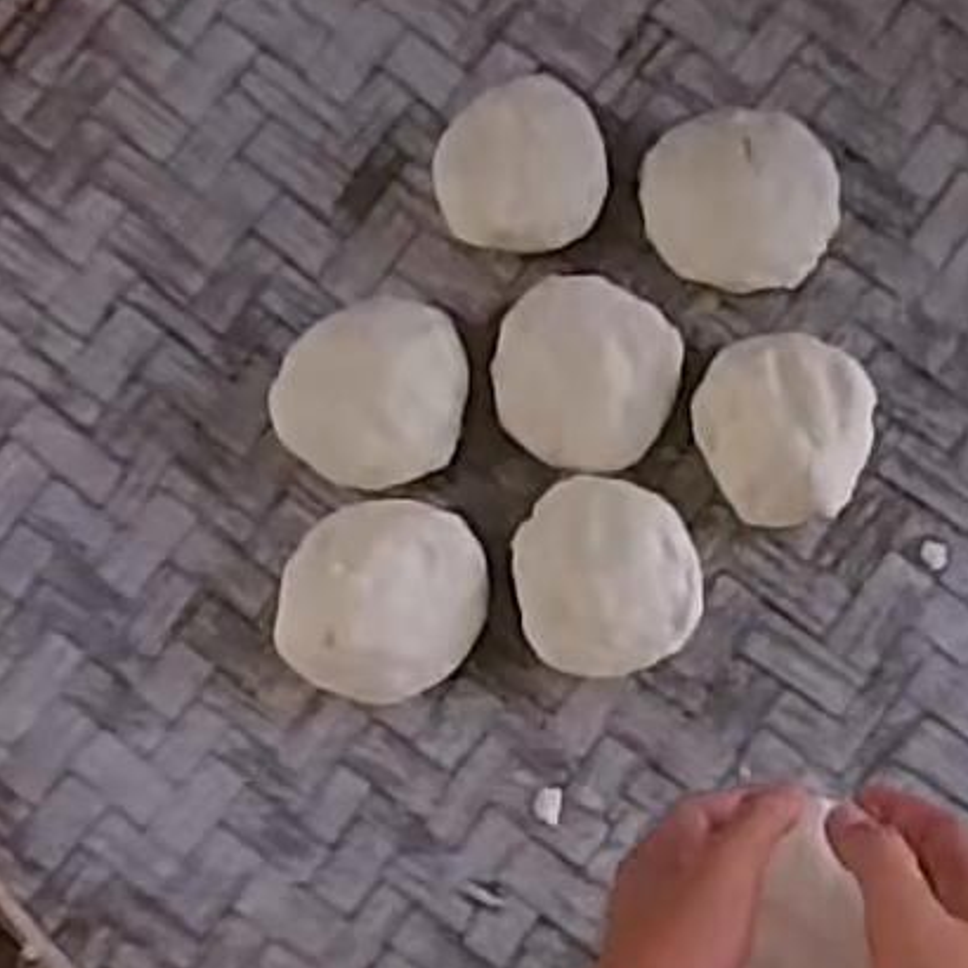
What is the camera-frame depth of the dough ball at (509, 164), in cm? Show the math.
Edges: (519, 76), (519, 255)
Actual span parallel to the image plane: about 9.0 cm
Span in the image = 255 - 76 = 179 px
Focal length: about 1540 px
Depth = focal length * actual span / span in the image = 1540 * 9.0 / 179 = 77.4 cm
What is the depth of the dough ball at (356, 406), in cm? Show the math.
Edges: (267, 394), (468, 394)
Actual span parallel to the image plane: about 9.8 cm
Span in the image = 468 - 267 = 201 px
Depth = focal length * actual span / span in the image = 1540 * 9.8 / 201 = 75.1 cm
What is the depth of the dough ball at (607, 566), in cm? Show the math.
Edges: (607, 478), (607, 681)
Actual span parallel to the image plane: about 9.7 cm
Span in the image = 681 - 478 = 203 px
Depth = focal length * actual span / span in the image = 1540 * 9.7 / 203 = 73.6 cm
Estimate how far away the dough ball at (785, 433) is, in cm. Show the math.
Edges: (783, 333), (783, 530)
Actual span parallel to the image plane: about 9.6 cm
Span in the image = 530 - 333 = 197 px
Depth = focal length * actual span / span in the image = 1540 * 9.6 / 197 = 75.0 cm
